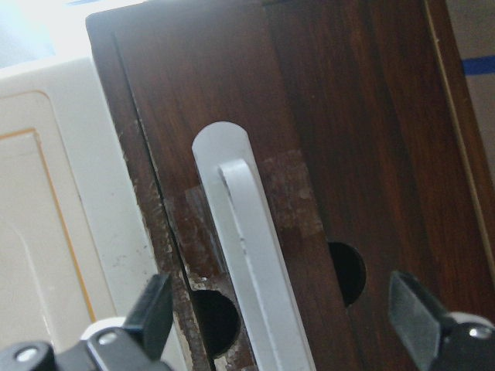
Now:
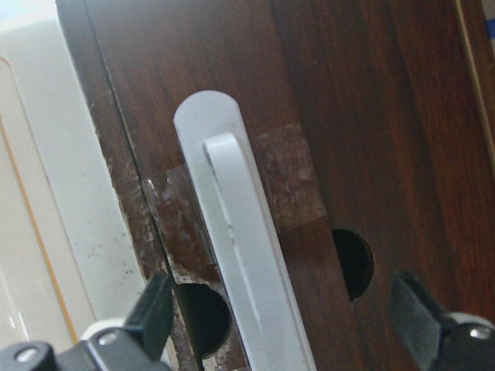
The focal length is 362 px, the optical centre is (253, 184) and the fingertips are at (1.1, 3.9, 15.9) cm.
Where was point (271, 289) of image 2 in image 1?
[277, 294]
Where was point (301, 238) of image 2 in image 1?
[301, 250]
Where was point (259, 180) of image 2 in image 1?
[265, 199]
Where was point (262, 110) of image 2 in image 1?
[268, 138]
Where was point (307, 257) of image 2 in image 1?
[306, 266]
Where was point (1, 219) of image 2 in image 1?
[38, 232]
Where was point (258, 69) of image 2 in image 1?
[264, 103]
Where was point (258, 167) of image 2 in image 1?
[264, 187]
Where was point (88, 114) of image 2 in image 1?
[117, 141]
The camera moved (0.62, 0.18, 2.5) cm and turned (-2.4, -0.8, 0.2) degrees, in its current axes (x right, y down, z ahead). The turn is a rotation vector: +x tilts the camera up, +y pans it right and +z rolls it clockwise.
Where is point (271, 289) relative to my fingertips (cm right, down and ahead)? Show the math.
In image 1: (277, 294)
Lens distortion: small
With the camera's turn undone = (277, 294) rotated by (2.4, 0.8, -0.2) degrees = (282, 278)
Parallax in x = 282 − 271 = 11 px
Pixels from centre = 282 − 253 = 29 px
Depth = (focal length × move right − pixels from centre × move ahead) ÷ parallax = (362 × 0.62 − 29 × 2.5) ÷ 11 = (224.44 − 72.5) ÷ 11 = 151.94 ÷ 11 = 13.8 cm
Right of the camera = (x − centre x) × depth ÷ focal length = (271 − 253) × 13.8 ÷ 362 = 0.7 cm
Down from the camera = (y − centre y) × depth ÷ focal length = (289 − 184) × 13.8 ÷ 362 = 4.0 cm
Offset = (right, down, depth) − fingertips = (0.7, 4.0, 13.8) − (1.1, 3.9, 15.9) = (-0.4, 0.1, -2.1) cm
Would closing now pinch that exact spot? yes
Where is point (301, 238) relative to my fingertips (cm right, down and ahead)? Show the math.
In image 1: (301, 250)
Lens distortion: small
With the camera's turn undone = (301, 250) rotated by (2.4, 0.8, -0.2) degrees = (306, 234)
Parallax in x = 306 − 301 = 5 px, too small to triangulate
Depth ≈ 17.6 cm
Right of the camera = (x − centre x) × depth ÷ focal length = (301 − 253) × 17.6 ÷ 362 = 2.3 cm
Down from the camera = (y − centre y) × depth ÷ focal length = (238 − 184) × 17.6 ÷ 362 = 2.6 cm
Offset = (right, down, depth) − fingertips = (2.3, 2.6, 17.6) − (1.1, 3.9, 15.9) = (1.2, -1.3, 1.7) cm
Would closing now pinch that exact spot? no
